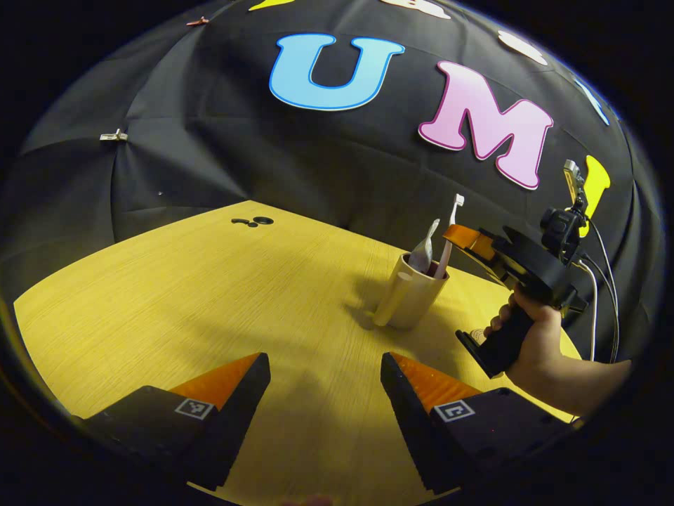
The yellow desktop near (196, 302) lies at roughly 23.0 cm from the camera.
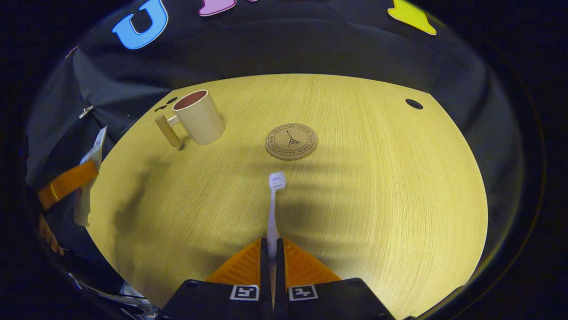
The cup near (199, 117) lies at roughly 26.0 cm from the camera.
